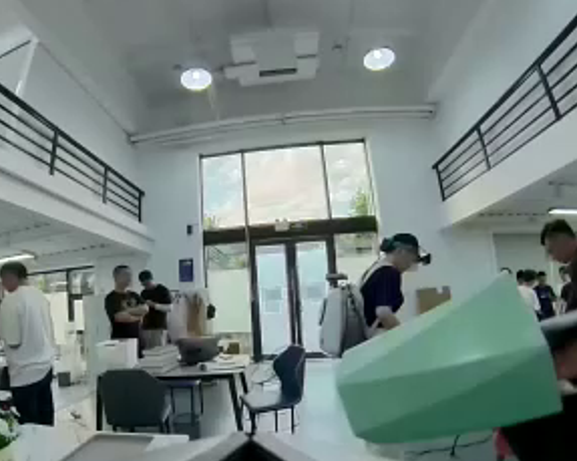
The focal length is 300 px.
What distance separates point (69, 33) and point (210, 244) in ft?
14.172

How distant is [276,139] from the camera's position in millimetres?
6183

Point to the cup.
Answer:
[449,367]

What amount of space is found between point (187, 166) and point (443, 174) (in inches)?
199.91

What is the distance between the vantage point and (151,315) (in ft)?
12.434

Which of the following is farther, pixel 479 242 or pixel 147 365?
pixel 479 242

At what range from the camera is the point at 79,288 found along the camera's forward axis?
5185mm

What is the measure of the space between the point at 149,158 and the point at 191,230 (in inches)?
75.46

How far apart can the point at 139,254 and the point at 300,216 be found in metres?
3.255

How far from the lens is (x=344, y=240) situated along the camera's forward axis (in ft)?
19.525

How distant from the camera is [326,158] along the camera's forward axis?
246.97 inches

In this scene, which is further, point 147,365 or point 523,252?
point 523,252

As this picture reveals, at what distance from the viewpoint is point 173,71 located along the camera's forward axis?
5.084 m

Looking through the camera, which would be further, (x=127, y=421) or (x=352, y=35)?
(x=352, y=35)

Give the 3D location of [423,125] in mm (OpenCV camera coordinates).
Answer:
(2843, -2234, 6249)

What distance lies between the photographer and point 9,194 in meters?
2.338

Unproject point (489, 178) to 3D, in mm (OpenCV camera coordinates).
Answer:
(3166, -891, 4499)

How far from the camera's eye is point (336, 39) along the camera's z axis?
478.3cm
